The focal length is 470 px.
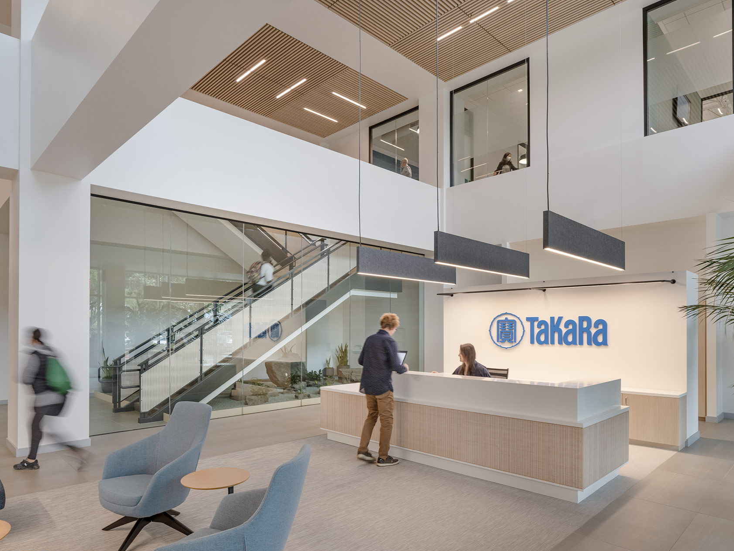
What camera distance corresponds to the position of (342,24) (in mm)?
8836

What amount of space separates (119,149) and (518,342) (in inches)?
272

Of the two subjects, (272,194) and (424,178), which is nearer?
(272,194)

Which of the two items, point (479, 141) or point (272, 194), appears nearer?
point (272, 194)

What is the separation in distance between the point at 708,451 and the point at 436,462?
3559 millimetres

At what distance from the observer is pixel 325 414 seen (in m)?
6.46

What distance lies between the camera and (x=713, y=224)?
301 inches

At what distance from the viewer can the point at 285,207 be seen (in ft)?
26.6

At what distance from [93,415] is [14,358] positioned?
131 centimetres

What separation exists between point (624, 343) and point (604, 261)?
196 centimetres

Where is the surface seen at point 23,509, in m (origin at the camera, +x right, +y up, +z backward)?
(-2.89, -1.96, -3.87)

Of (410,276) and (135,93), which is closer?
(135,93)

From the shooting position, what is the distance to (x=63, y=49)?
13.8 ft

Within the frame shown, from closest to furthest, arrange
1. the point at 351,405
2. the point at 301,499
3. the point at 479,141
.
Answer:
the point at 301,499, the point at 351,405, the point at 479,141

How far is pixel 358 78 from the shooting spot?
1062cm

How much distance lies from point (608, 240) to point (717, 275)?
248 cm

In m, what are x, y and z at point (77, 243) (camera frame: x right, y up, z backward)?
(-3.66, 0.41, -5.85)

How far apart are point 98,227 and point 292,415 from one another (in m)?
4.28

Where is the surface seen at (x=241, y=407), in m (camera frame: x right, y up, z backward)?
(-2.20, -2.31, -8.14)

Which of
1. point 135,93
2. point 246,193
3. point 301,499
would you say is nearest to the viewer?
point 135,93

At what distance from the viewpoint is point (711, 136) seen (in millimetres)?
7778

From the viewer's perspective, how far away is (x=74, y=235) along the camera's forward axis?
582 centimetres

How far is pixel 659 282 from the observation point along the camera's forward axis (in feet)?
21.9
